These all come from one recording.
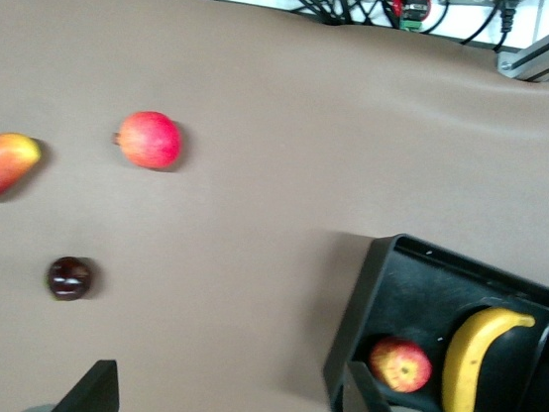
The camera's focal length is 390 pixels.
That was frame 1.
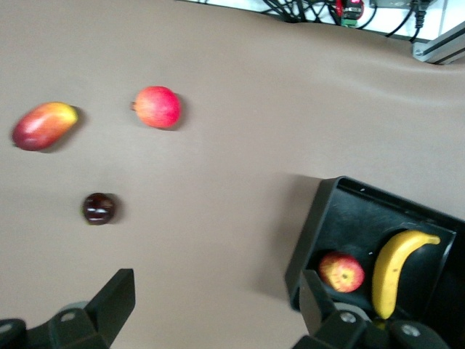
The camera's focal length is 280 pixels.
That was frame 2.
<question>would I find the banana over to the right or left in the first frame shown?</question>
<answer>Right</answer>
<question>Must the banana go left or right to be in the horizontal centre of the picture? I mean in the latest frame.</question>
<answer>Left</answer>
